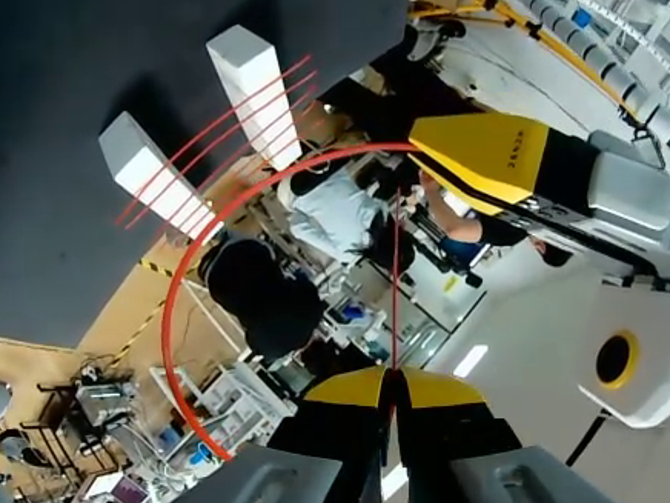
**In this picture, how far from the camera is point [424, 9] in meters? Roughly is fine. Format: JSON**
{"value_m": 1.4}

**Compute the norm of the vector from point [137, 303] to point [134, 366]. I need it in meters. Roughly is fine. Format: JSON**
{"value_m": 0.9}

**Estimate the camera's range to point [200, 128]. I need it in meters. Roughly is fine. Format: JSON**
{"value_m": 0.5}

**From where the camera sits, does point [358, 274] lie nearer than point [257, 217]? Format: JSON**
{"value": false}

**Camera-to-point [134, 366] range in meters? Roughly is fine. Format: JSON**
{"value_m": 2.4}

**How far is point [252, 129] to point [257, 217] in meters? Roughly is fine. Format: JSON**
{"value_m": 1.9}

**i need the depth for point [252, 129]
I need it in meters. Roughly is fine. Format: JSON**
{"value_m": 0.5}

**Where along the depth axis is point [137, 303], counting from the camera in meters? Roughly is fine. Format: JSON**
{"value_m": 1.9}

